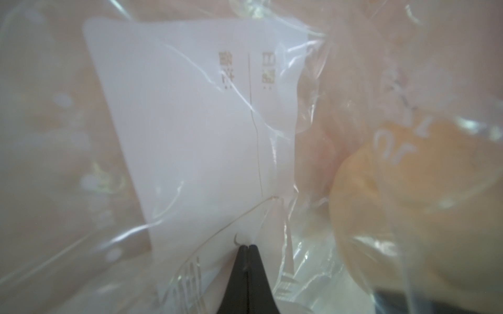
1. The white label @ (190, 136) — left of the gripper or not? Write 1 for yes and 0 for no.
1
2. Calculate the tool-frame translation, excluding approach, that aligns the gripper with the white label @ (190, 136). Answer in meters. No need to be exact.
The gripper should go 0.03 meters to the left and 0.06 meters up.
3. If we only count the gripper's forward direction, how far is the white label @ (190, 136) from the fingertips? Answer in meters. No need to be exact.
The white label @ (190, 136): 0.01 meters.
